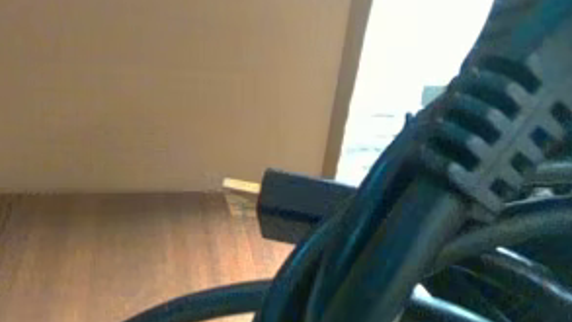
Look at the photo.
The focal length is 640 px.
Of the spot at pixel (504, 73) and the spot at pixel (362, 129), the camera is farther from the spot at pixel (362, 129).
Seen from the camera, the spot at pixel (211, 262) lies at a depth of 77.1 centimetres.
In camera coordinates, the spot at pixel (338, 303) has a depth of 7.6 centimetres.
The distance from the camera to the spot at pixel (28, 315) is 65.9 centimetres.
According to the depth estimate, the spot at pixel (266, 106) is 86.2 centimetres from the camera.
